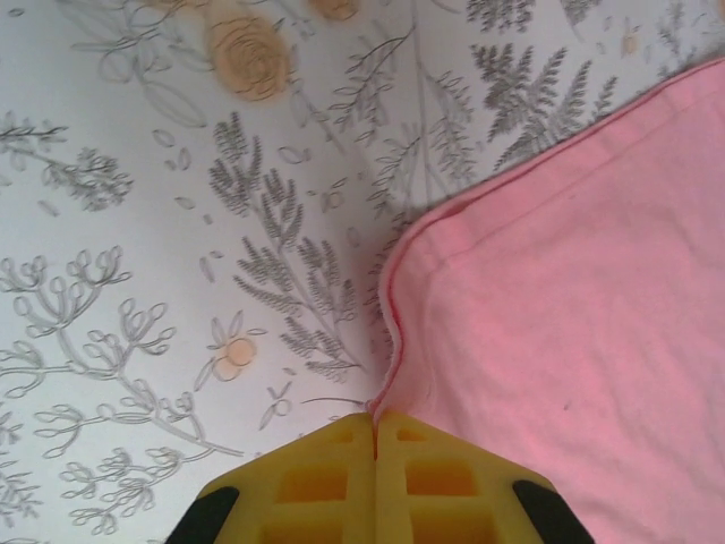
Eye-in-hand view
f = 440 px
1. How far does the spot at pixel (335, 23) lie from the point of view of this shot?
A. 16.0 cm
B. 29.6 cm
A
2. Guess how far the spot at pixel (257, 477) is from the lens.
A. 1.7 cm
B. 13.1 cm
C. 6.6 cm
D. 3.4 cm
C
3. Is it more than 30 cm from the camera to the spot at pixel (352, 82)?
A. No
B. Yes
A
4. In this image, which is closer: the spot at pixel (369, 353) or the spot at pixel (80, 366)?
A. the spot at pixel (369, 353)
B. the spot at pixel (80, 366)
B
